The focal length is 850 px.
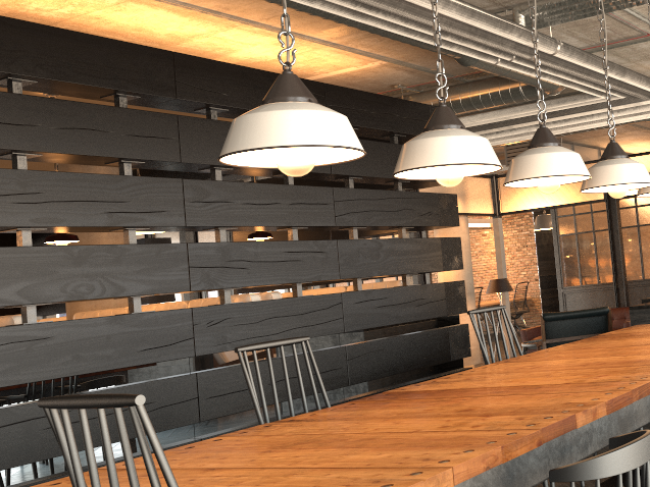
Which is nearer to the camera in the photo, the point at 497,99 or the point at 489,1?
the point at 489,1

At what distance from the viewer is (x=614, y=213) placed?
1141 centimetres

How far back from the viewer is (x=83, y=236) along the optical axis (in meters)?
8.43

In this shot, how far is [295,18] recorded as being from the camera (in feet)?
20.6

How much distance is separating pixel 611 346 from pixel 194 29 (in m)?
3.89

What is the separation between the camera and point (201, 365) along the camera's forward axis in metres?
5.77

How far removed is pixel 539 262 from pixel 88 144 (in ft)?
44.4

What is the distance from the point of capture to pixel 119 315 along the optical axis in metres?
5.38

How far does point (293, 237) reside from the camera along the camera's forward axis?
6.47 m

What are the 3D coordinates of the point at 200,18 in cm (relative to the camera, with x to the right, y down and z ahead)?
(-77, -149, 631)

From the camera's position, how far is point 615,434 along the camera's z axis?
253 cm

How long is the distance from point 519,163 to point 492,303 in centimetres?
1373

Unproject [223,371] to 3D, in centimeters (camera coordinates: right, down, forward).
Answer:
(-56, 78, 581)

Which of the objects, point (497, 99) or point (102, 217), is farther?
point (497, 99)

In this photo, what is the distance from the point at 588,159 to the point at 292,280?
24.8ft

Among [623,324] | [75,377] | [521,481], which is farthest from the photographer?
[623,324]

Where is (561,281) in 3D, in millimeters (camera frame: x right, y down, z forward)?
(3537, 630, 13175)

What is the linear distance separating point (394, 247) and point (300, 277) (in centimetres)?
100

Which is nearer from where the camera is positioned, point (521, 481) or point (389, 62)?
point (521, 481)

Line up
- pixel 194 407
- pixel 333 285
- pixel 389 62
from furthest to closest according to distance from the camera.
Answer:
pixel 333 285
pixel 389 62
pixel 194 407

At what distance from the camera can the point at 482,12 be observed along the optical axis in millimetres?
5040

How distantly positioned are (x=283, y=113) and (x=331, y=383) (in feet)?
14.2

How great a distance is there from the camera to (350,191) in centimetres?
674
